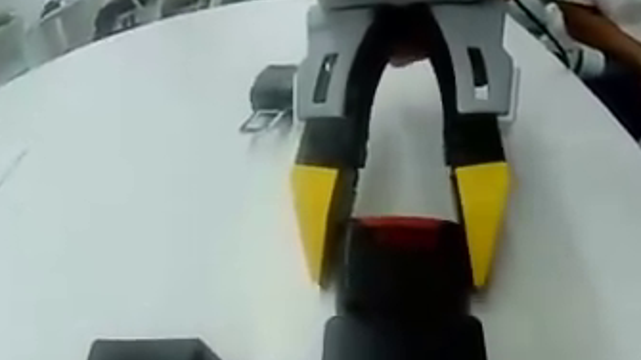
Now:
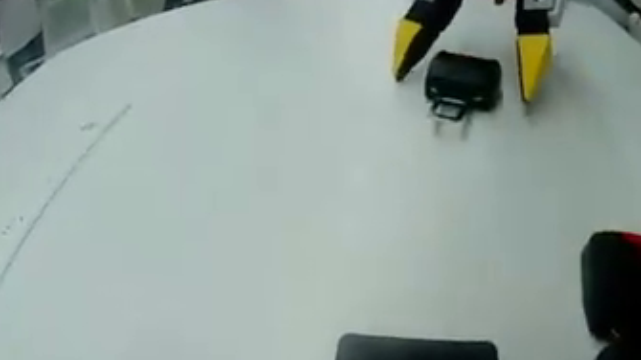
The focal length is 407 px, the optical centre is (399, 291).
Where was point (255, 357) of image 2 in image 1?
[78, 355]
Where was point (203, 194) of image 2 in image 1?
[65, 221]
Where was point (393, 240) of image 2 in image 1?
[196, 243]
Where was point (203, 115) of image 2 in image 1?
[80, 149]
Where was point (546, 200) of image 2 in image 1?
hidden
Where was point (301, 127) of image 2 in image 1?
[150, 150]
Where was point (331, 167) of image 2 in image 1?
[164, 184]
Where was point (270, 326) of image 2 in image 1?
[91, 329]
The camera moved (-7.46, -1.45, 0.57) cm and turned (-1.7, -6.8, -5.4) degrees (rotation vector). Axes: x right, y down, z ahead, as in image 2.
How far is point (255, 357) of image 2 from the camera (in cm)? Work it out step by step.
Match in image 1: (78, 355)
Lens distortion: too large to triangulate
Depth by eye ≈ 15.5 cm
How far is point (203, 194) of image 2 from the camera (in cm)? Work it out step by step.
Match in image 1: (65, 221)
Lens distortion: too large to triangulate
Depth by eye ≈ 21.5 cm
